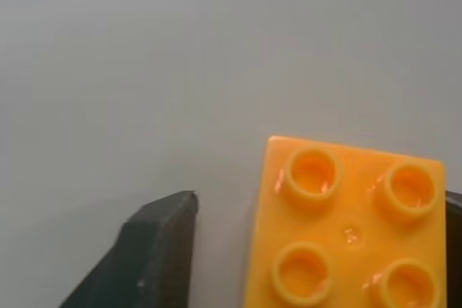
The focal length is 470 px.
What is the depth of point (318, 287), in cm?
7.6
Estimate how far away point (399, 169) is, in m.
0.083
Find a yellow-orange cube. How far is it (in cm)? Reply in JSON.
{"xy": [346, 264], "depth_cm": 7.7}
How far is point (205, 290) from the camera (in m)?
0.099
